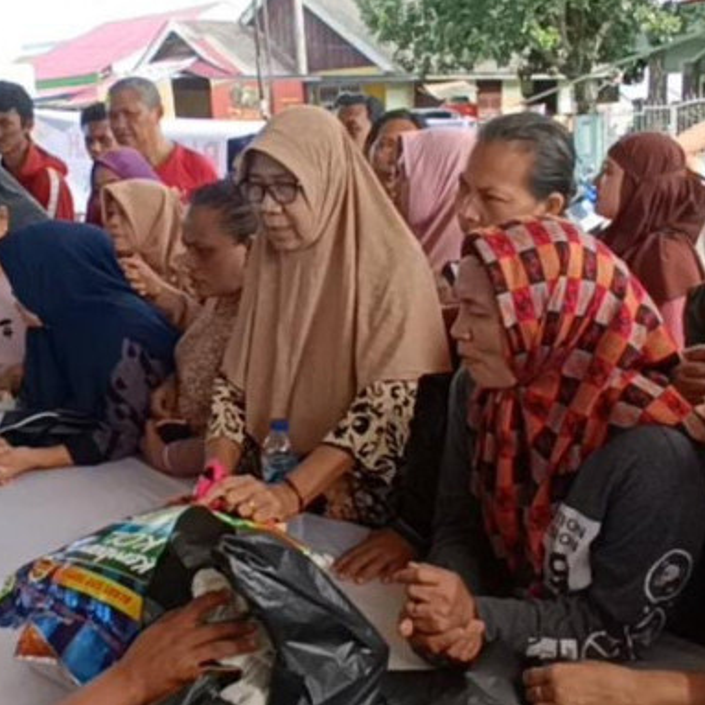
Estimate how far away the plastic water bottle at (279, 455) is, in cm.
192.1
